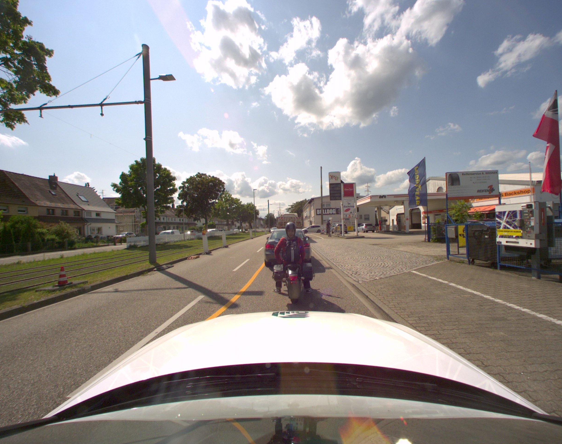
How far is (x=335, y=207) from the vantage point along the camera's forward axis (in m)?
49.3

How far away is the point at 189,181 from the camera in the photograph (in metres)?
40.8

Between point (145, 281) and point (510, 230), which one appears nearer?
point (510, 230)

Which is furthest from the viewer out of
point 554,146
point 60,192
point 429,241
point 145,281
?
point 60,192

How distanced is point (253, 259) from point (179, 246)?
566 inches

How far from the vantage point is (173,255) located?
1408cm

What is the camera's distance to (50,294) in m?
5.62

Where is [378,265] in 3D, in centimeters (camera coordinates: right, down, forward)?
(348, 152, 785)

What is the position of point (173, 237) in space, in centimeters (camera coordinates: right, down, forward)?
(-1385, 203, 2931)

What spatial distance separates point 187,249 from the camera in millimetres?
18343

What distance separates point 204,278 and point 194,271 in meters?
1.71

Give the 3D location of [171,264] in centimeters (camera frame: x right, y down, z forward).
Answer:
(-521, 199, 1078)

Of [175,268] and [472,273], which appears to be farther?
[175,268]

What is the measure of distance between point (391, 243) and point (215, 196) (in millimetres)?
34677

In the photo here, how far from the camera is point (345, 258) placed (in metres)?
9.77

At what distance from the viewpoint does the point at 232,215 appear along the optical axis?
64407 mm

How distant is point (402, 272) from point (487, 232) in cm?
279

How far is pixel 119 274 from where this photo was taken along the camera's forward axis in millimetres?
8009

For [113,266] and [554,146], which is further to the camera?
[113,266]

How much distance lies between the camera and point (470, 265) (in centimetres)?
686

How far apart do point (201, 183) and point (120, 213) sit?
76.4 ft

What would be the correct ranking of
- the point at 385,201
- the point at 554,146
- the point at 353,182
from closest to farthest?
1. the point at 554,146
2. the point at 353,182
3. the point at 385,201

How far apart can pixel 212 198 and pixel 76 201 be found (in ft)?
71.4
